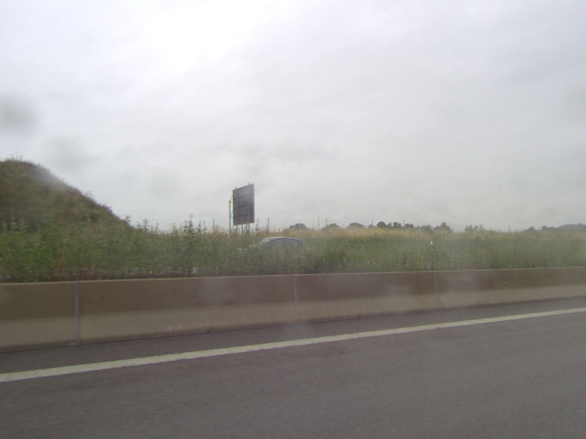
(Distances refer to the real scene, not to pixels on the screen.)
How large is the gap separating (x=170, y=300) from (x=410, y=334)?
3751mm

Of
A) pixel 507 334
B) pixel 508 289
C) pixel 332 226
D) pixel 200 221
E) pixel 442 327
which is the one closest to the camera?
pixel 507 334

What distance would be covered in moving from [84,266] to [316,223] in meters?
34.9

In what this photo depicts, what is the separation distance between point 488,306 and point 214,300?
6112 millimetres

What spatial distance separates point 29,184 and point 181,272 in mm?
28800

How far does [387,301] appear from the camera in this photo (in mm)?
8986

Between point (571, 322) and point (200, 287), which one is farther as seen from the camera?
point (571, 322)

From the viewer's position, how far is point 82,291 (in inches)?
248

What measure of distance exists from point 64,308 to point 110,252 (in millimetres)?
1190

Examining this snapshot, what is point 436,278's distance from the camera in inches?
387

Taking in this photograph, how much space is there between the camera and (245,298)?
751cm

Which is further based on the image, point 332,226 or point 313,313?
point 332,226

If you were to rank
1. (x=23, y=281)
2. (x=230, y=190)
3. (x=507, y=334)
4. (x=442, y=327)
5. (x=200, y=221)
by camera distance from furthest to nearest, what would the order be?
(x=230, y=190) → (x=200, y=221) → (x=442, y=327) → (x=507, y=334) → (x=23, y=281)

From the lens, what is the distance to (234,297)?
7.44m

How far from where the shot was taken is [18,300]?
592cm

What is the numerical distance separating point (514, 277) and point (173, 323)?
340 inches

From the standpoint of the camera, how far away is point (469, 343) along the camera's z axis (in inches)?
254

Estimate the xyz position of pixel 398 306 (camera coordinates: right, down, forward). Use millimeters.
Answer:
(2064, 1640, 8975)

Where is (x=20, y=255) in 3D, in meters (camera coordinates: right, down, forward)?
(-4.00, 0.50, 6.68)

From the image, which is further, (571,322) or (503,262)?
(503,262)

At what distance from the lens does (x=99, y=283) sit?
6.46m

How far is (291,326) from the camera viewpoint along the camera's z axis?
745 centimetres

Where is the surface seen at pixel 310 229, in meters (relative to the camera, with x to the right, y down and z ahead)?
(1.40, 0.71, 35.82)
